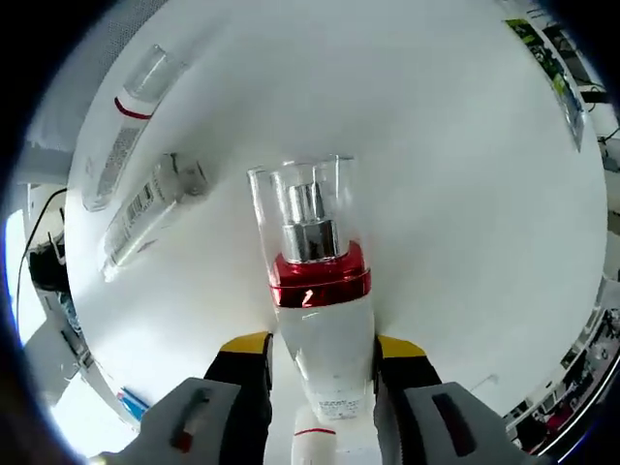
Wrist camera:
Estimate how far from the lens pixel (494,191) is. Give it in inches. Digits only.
3.5
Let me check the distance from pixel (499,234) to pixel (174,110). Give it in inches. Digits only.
8.6
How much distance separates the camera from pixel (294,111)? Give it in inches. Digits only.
3.2
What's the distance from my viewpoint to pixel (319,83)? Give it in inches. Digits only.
3.0
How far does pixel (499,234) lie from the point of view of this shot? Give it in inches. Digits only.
3.8
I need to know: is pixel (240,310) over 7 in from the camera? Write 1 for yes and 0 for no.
0
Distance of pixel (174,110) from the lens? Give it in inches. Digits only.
3.1
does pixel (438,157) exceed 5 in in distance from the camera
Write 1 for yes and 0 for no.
0
